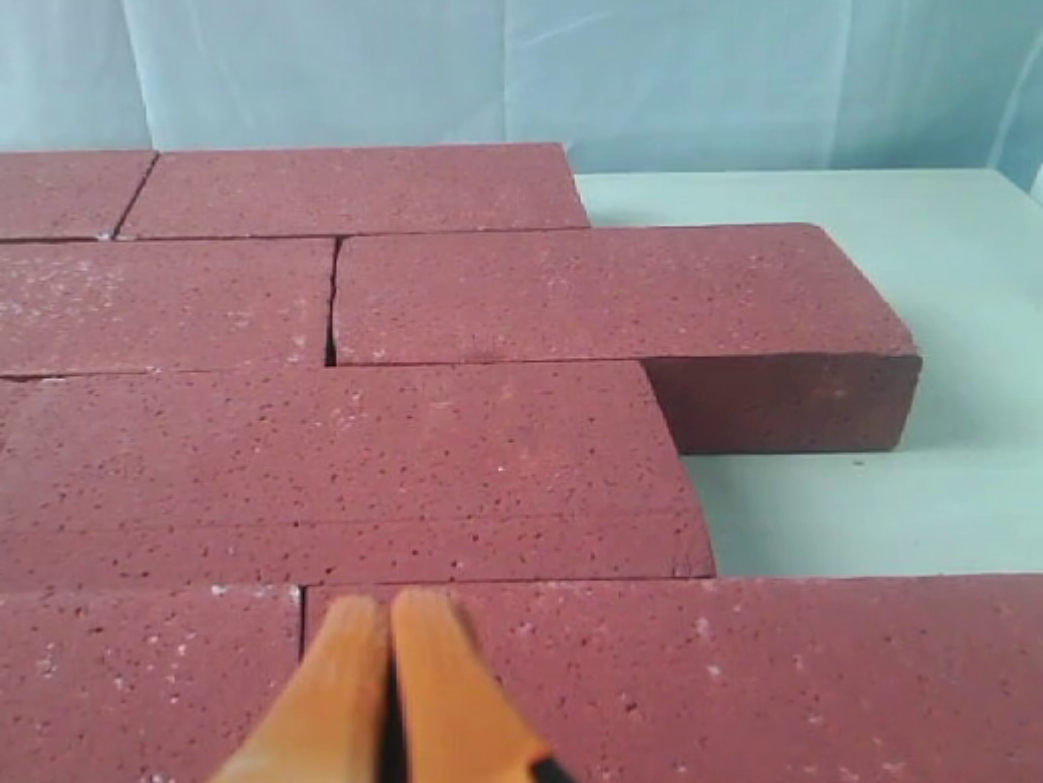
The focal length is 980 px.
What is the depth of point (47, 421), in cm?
36.8
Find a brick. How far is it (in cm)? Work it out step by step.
Pixel: (769, 345)
Opposite edges: (335, 338), (911, 338)
Apparent span = 911 - 335 = 576 px
Actual span ≈ 23.4 cm
Depth = focal length × actual span / apparent span = 980 × 23.4 / 576 = 39.8 cm
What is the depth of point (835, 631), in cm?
27.9
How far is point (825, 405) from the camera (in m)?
0.41
